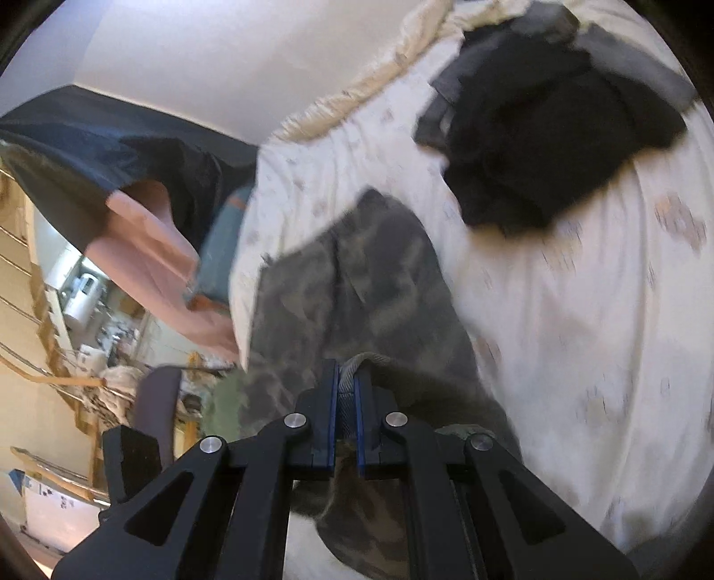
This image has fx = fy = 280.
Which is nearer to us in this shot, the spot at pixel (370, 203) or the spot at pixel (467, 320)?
spot at pixel (467, 320)
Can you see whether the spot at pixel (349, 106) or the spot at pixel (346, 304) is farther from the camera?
spot at pixel (349, 106)
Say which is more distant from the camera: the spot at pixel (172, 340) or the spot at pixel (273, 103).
spot at pixel (172, 340)
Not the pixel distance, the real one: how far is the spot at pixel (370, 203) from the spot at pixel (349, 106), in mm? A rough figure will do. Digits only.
668
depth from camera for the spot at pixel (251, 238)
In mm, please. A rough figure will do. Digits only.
780
